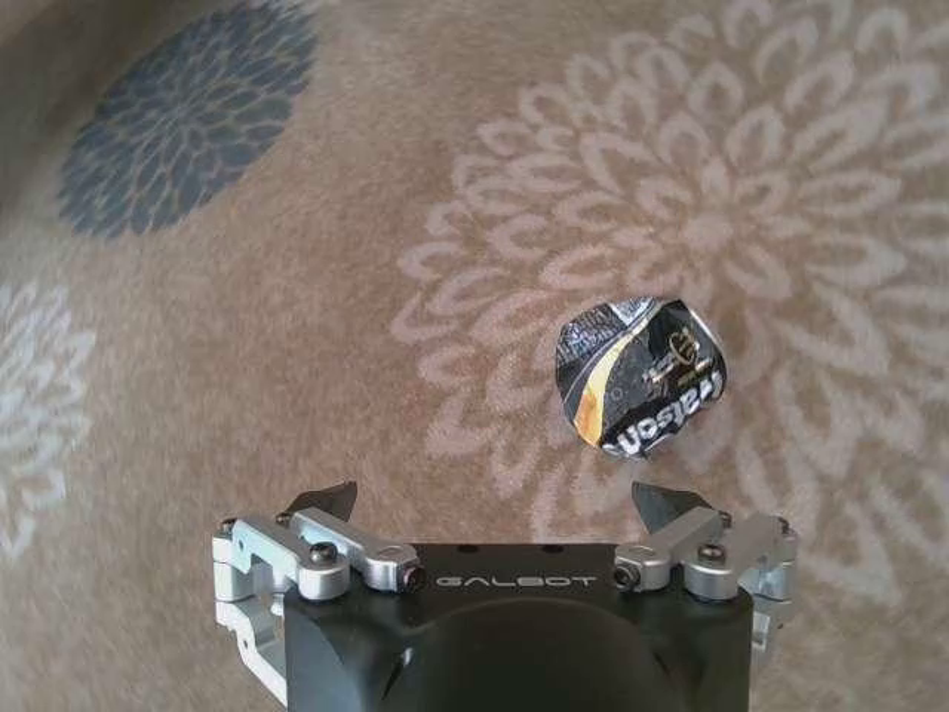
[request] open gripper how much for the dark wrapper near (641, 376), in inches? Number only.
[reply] 3.7
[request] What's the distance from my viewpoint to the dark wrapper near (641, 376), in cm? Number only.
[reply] 32.1
